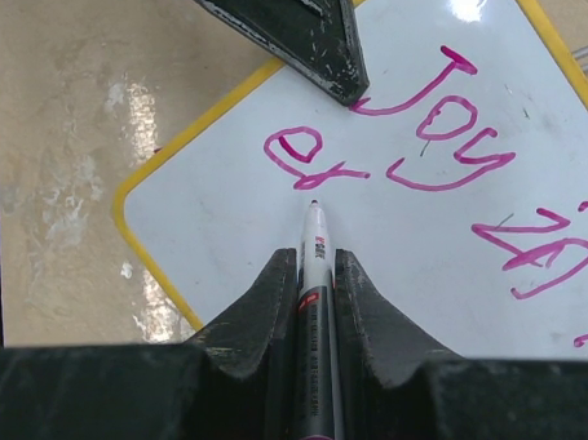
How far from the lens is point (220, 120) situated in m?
0.22

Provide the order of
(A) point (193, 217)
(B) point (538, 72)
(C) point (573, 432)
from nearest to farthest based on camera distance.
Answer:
1. (C) point (573, 432)
2. (B) point (538, 72)
3. (A) point (193, 217)

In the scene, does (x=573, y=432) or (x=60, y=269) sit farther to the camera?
(x=60, y=269)

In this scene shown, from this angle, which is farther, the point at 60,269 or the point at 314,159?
the point at 60,269

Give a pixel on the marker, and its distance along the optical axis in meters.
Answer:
[313, 244], 0.154 meters

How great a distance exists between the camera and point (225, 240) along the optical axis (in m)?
0.23

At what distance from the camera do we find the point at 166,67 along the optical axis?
319 mm

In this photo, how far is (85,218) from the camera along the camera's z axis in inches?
12.07

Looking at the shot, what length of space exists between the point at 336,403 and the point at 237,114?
152 mm

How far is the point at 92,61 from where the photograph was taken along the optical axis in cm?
31.8

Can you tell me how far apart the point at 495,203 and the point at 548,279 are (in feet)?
0.11

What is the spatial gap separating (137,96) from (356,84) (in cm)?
17.2

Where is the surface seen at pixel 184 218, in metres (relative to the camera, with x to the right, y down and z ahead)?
(-0.050, -0.001, 0.237)

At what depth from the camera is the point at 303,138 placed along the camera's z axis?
21.2cm

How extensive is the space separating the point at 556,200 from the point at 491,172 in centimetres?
2.5

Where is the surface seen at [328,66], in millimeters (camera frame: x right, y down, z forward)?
(14, -59, 193)

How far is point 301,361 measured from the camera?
0.10m

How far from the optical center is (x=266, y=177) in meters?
0.22
